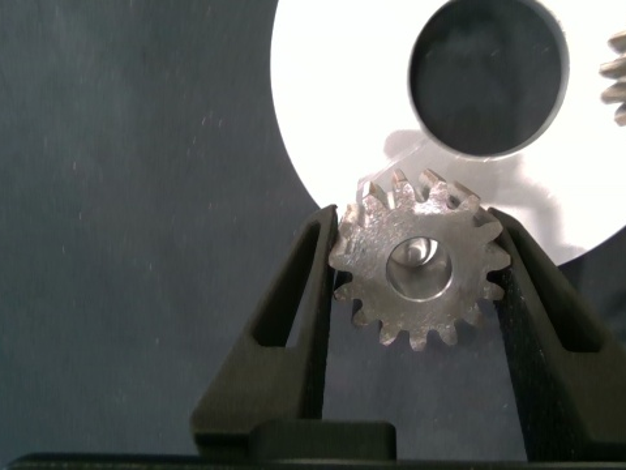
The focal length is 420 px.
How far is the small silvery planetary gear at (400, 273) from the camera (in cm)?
10.1
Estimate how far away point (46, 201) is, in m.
0.160
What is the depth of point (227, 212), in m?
0.158
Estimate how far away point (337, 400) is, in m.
0.181
